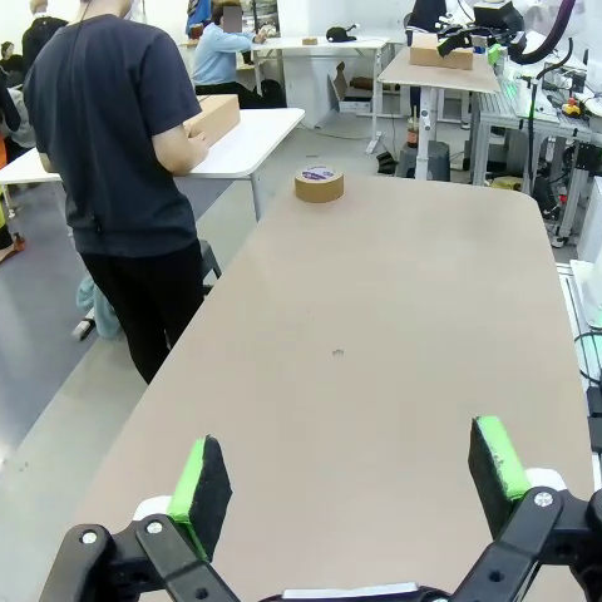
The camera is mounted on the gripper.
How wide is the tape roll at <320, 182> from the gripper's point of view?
10.7cm.
